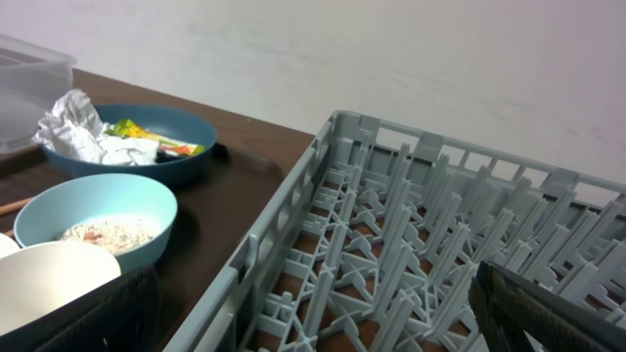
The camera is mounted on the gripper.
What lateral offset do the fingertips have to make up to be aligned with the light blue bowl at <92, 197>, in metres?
It comes to 0.215 metres to the left.
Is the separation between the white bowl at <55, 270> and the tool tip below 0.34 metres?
yes
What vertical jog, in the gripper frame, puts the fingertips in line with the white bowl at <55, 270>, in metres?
Move 0.059 metres down.
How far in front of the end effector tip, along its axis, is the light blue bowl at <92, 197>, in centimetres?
About 19.9 centimetres.
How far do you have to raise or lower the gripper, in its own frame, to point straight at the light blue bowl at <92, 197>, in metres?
It's 0.077 metres down.
